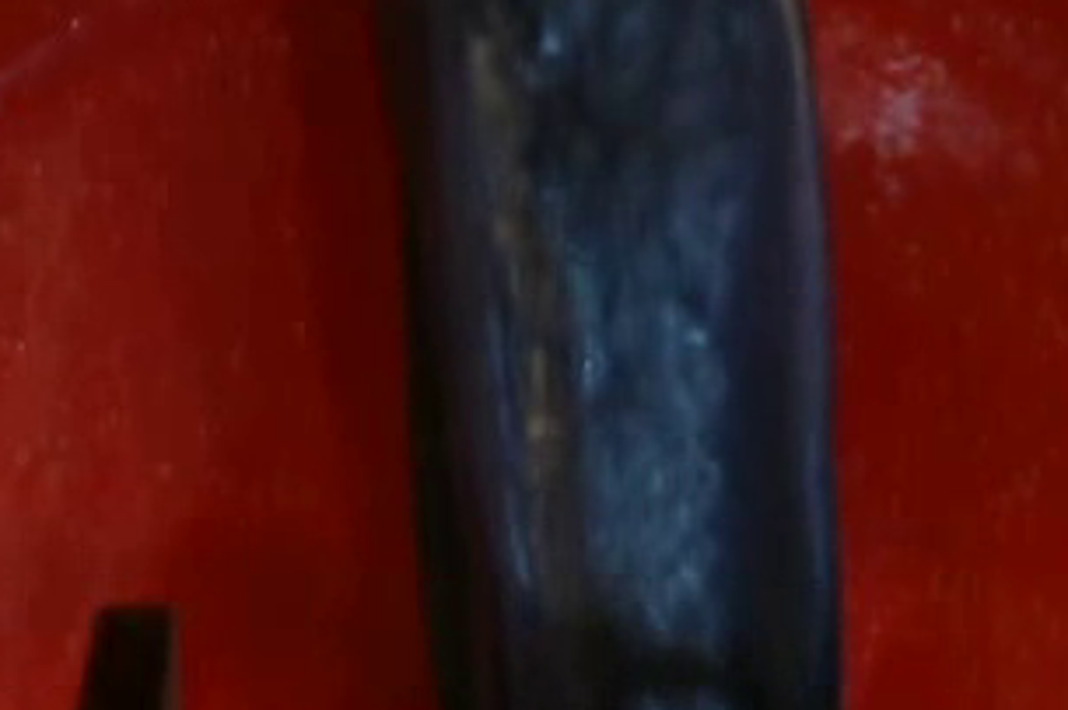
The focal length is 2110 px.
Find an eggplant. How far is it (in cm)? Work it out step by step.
Pixel: (604, 99)
Edges: (415, 371), (827, 341)
Size in the image = sqrt((827 - 415)^2 + (371 - 341)^2) = 413 px
True size ≈ 3.8 cm
Depth = focal length * true size / size in the image = 2110 * 3.8 / 413 = 19.4 cm
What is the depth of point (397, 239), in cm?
22.9
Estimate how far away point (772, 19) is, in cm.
19.6
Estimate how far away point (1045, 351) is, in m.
0.227
